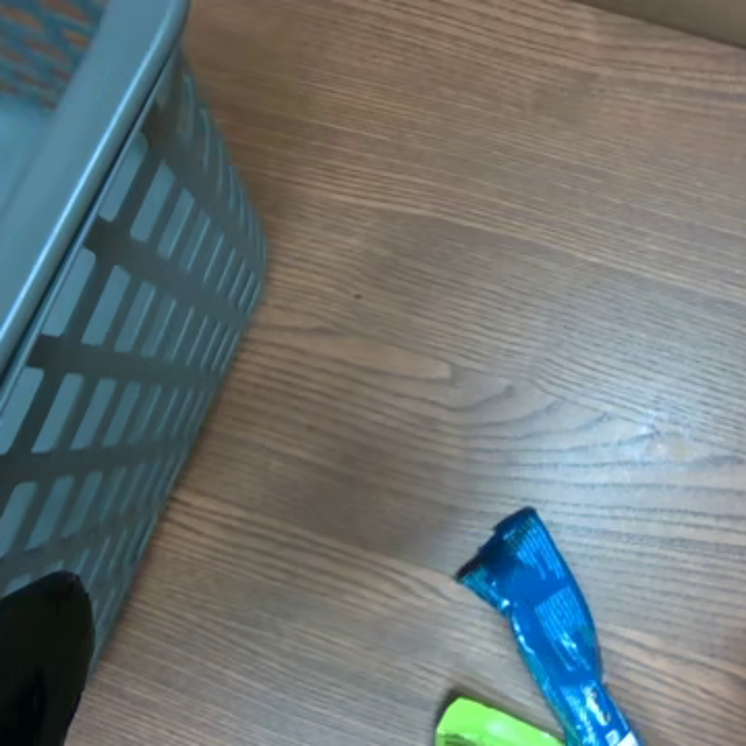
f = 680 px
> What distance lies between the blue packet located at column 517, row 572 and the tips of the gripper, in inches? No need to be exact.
about 12 inches
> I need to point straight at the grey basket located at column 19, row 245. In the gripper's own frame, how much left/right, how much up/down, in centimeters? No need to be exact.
9 centimeters to the left and 3 centimeters up
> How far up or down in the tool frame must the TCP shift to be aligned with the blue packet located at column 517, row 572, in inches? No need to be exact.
8 inches down
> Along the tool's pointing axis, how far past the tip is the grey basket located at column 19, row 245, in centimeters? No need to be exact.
about 7 centimeters
